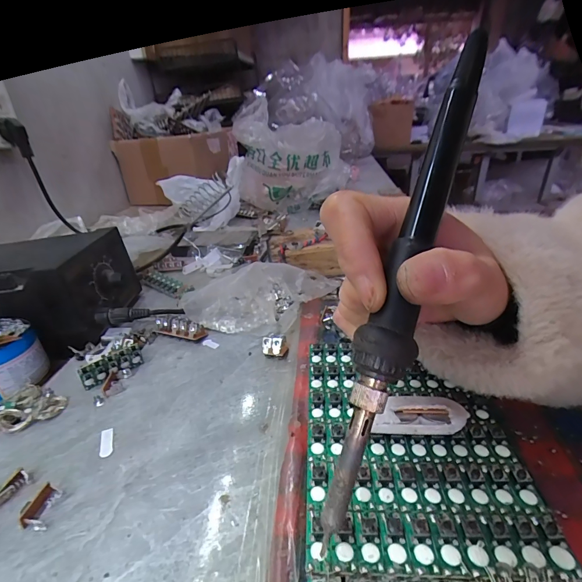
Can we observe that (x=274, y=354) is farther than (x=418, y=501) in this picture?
Yes

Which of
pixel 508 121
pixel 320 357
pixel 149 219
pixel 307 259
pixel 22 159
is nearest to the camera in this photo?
pixel 320 357

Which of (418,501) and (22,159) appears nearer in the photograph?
(418,501)

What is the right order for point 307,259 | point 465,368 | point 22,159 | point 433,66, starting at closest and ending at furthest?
point 465,368
point 307,259
point 22,159
point 433,66

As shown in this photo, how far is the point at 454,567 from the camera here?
4.93 inches

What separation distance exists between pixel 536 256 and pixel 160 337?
29.9cm

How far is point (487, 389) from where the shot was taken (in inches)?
6.72

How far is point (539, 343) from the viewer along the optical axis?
0.150m

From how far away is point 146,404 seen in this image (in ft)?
0.867

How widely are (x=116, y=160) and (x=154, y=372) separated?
0.624 m

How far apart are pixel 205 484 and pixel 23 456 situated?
125 mm

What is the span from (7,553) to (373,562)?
0.184 m

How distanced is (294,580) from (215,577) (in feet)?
0.125

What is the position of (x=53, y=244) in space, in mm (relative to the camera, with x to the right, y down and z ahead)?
(-229, -45, 340)

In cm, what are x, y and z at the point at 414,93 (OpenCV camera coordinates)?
(56.0, -89.2, 160.3)

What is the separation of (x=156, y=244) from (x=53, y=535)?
0.370m

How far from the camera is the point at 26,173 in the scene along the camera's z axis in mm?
511

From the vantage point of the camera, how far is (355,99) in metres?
1.368

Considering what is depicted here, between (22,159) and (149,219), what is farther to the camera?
(149,219)

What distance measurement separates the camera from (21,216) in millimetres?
523

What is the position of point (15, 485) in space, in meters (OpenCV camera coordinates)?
(-0.159, 0.112, 0.205)

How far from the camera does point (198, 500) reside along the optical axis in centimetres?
19.8

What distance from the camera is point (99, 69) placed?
2.071 feet
